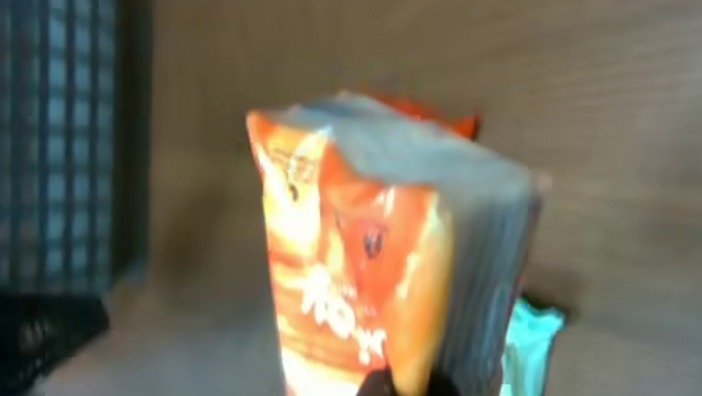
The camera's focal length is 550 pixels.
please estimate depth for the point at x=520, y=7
Roughly 32.7 cm from the viewpoint.

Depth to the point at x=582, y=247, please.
29.9 cm or so.

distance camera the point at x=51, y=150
The camera is 54.8 cm from the point at x=51, y=150.

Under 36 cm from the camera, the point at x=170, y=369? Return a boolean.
False

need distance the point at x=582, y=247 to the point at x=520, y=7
Around 15.2 cm, point to point.

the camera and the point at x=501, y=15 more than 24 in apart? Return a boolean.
False

